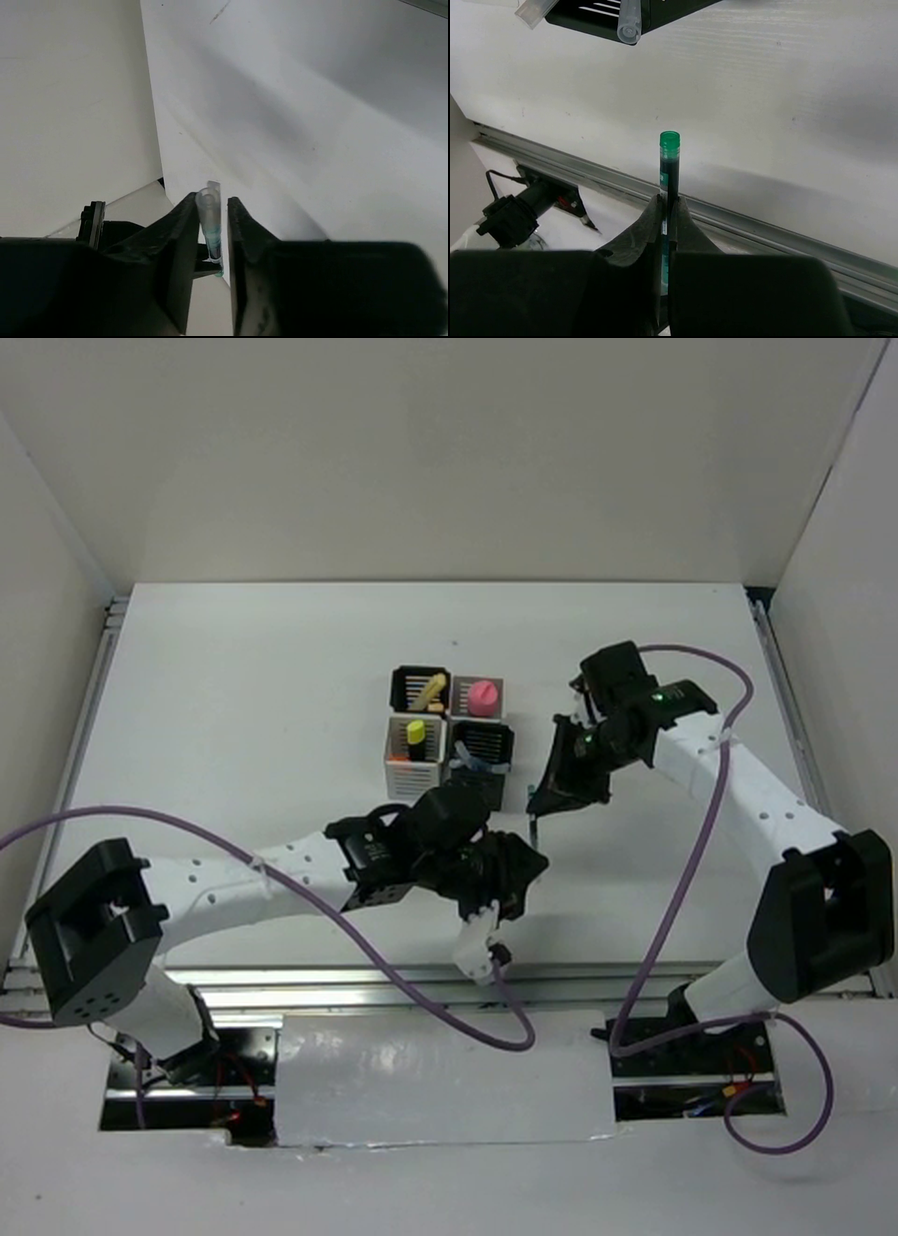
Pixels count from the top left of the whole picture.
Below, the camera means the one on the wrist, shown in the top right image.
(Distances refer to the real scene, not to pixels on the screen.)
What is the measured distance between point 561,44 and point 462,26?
0.217 meters

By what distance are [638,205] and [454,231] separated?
0.601 meters

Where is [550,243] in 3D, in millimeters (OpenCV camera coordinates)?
(-419, 252, 882)

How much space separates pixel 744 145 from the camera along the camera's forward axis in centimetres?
27.2

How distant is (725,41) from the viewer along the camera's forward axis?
222 mm

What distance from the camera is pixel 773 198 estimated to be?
0.960 ft

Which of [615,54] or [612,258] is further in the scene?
[615,54]

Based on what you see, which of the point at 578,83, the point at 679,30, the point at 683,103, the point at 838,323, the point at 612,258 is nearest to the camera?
the point at 838,323

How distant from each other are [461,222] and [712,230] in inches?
28.08

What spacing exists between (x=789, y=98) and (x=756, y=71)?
0.034m

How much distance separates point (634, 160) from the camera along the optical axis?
1.248 ft

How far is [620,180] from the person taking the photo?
43.3 centimetres

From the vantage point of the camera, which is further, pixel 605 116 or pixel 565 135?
pixel 565 135

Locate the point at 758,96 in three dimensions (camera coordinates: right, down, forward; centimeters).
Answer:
(6.7, -5.9, 23.5)

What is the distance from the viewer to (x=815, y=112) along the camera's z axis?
21.7cm

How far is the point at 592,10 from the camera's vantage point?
0.487 ft

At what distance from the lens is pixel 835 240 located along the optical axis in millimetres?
281

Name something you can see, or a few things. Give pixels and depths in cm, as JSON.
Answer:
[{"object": "green-capped pen", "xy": [669, 165], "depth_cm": 13.0}]
